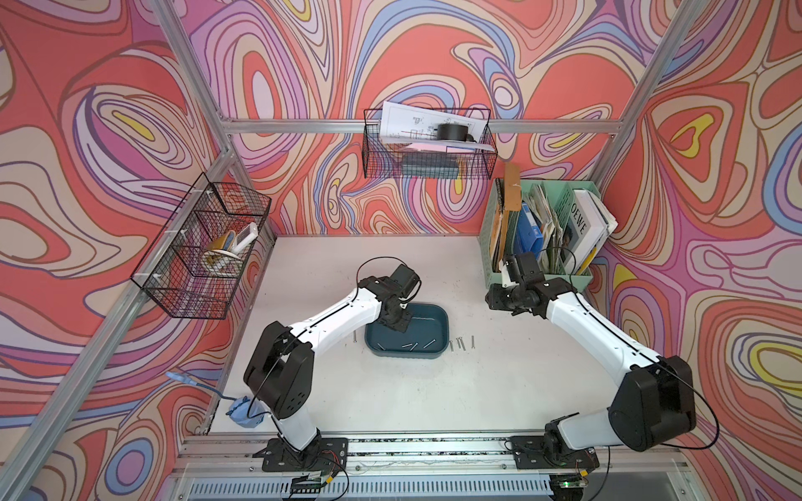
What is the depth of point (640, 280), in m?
0.864
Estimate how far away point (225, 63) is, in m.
0.797
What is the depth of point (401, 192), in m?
1.125
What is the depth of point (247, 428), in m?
0.775
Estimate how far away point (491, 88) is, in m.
0.863
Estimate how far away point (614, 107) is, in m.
0.889
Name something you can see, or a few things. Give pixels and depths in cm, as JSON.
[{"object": "brown cardboard folder", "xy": [512, 182], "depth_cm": 89.1}, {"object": "white tube in left basket", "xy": [250, 232], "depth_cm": 75.9}, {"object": "white book in organizer", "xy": [591, 225], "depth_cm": 88.9}, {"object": "aluminium rear cross bar", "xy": [587, 124], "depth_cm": 93.2}, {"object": "white paper sheets in basket", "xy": [408, 128], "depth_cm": 88.2}, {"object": "aluminium base rail", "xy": [204, 464], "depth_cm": 74.4}]
